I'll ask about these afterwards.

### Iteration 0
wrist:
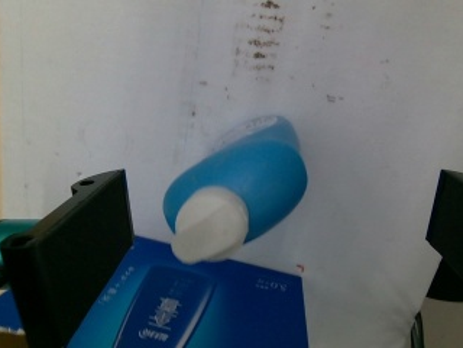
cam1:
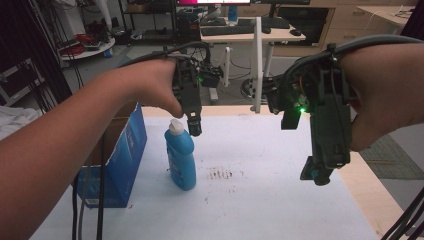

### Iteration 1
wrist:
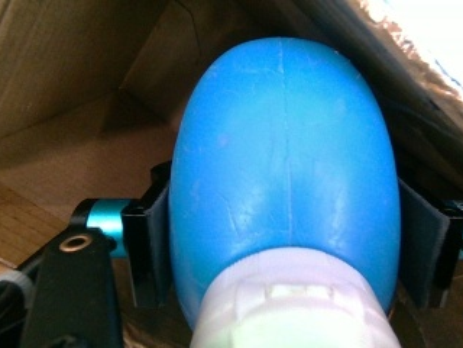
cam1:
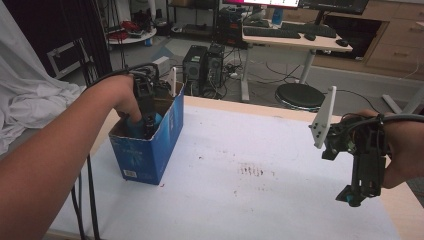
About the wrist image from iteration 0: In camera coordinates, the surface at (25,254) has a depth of 6.0 cm.
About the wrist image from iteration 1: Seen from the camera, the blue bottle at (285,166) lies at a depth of 6.9 cm.
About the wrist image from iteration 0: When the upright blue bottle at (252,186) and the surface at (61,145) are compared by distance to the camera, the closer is the upright blue bottle at (252,186).
